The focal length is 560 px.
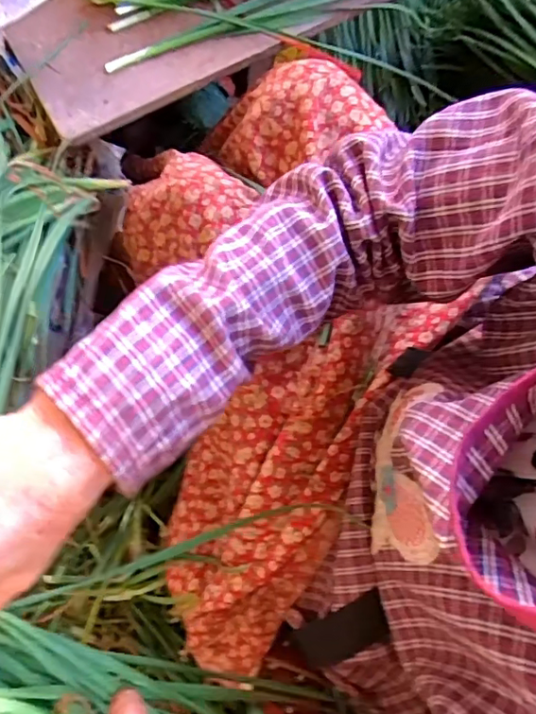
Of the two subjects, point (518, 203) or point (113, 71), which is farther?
point (113, 71)

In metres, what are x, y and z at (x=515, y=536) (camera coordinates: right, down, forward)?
(0.119, 0.086, 0.286)

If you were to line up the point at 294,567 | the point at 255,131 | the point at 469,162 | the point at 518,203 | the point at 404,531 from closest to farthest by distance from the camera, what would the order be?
the point at 518,203 < the point at 469,162 < the point at 404,531 < the point at 294,567 < the point at 255,131

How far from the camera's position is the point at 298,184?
338 millimetres

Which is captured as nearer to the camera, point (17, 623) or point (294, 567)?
point (17, 623)

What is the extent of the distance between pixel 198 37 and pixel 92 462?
1.579ft

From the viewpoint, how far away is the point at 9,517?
0.778 ft

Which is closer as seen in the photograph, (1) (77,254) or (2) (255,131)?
(2) (255,131)

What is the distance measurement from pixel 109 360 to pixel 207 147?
440 millimetres

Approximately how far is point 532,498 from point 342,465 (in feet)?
0.62

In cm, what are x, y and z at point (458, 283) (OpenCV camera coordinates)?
(10.2, -4.1, 30.8)

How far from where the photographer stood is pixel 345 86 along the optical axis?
503 mm

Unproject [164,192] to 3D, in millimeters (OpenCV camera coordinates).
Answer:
(-94, -149, 495)

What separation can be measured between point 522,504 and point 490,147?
178 mm

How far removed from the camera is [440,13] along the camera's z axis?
33.60 inches

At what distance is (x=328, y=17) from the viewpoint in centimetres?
58.4

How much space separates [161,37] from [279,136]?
17.8 centimetres

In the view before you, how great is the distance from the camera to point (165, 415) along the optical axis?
0.896 feet

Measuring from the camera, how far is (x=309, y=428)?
45.1cm

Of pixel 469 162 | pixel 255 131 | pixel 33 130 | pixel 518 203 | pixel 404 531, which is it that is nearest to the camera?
pixel 518 203

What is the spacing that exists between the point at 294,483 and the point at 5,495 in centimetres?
26.0

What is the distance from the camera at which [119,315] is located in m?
0.27

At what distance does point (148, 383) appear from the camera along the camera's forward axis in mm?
264
